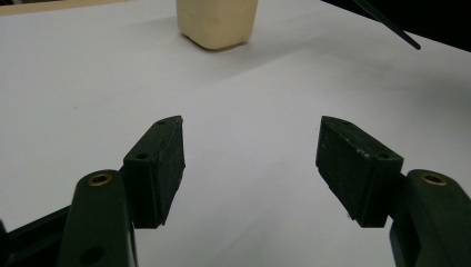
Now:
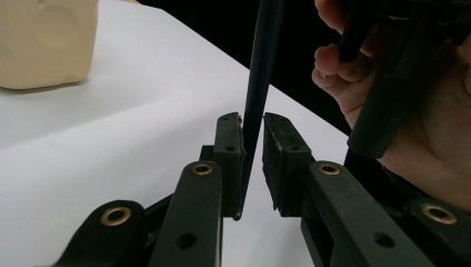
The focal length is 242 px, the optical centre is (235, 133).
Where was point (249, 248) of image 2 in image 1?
[406, 147]
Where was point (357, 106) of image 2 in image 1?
out of view
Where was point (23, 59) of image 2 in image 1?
[222, 25]
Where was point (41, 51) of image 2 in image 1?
[231, 18]
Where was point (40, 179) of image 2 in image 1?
[248, 96]
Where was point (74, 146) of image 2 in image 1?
[258, 79]
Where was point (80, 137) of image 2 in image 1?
[259, 74]
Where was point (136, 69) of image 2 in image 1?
[275, 31]
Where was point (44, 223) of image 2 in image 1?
[260, 117]
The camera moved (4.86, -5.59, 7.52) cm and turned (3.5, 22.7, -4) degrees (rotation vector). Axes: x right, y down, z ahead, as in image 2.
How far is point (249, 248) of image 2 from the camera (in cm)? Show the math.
In image 1: (406, 147)
Lens distortion: small
Without the rotation = (406, 147) rotated by (-3.5, -22.7, 4) degrees = (288, 166)
Disparity in y = 166 − 248 = -82 px
Pixels from centre = 166 − 133 = 33 px
Depth = (focal length × move down − pixels from centre × move ahead) ÷ disparity = (242 × (-5.59) − 33 × 7.52) ÷ (-82) = (-1352.78 − 248.16) ÷ (-82) = -1600.94 ÷ (-82) = 19.5 cm
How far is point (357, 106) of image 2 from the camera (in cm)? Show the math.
In image 1: out of view, so can't triangulate
Estimated depth ≈ 18.2 cm
